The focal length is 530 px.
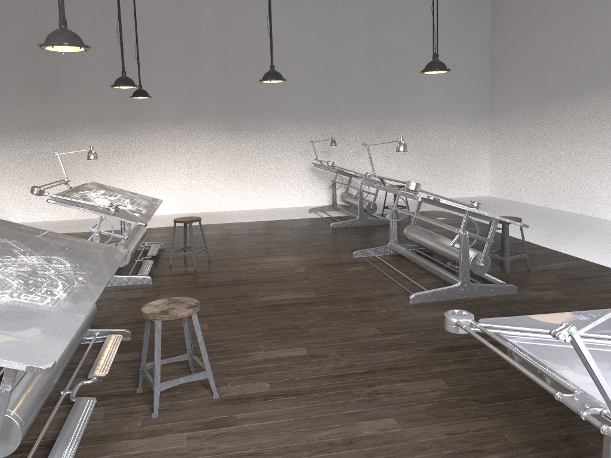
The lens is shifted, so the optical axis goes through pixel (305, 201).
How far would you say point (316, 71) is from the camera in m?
10.4

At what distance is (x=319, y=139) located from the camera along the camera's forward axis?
34.7 ft

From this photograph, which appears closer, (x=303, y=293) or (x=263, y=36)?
(x=303, y=293)

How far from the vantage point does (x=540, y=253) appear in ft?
19.8

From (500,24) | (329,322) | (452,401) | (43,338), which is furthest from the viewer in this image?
(500,24)

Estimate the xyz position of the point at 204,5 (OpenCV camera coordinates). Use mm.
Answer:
(-1886, -3663, 9853)

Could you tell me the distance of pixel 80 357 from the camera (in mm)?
3521

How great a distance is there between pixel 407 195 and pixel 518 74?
266 inches

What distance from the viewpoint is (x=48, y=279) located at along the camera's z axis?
9.11 feet

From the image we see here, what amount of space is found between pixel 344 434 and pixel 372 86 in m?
8.88

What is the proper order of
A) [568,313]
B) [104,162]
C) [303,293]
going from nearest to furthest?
[568,313]
[303,293]
[104,162]

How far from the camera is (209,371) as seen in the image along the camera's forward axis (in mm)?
2895

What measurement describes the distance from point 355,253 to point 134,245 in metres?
2.46

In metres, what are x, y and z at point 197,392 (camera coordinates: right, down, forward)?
(-0.61, 1.08, 2.98)

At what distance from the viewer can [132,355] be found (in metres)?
3.53

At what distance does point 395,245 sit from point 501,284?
5.31ft

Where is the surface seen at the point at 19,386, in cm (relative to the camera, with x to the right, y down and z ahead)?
(-126, 82, 234)

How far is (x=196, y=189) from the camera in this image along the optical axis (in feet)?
33.5

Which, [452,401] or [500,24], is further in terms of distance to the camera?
[500,24]

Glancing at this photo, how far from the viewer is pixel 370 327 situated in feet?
12.8

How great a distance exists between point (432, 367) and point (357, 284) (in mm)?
1853

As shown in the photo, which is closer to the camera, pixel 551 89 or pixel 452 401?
pixel 452 401

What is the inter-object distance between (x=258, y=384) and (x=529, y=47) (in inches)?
350
